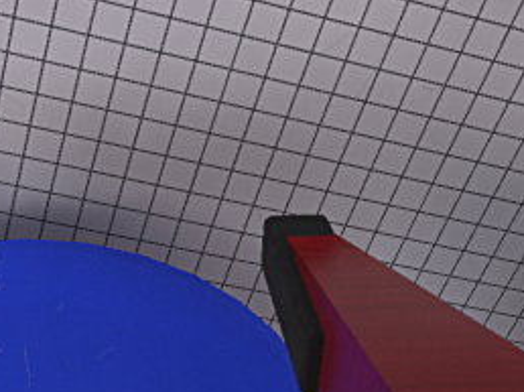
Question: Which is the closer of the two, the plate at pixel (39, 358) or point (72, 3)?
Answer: Point (72, 3).

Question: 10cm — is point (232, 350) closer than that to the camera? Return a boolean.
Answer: False

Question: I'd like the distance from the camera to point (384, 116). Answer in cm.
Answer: 18cm.

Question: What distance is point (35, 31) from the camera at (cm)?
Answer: 15cm.

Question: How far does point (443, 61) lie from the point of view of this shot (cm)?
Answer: 18cm.

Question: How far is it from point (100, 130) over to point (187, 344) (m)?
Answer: 0.07m.

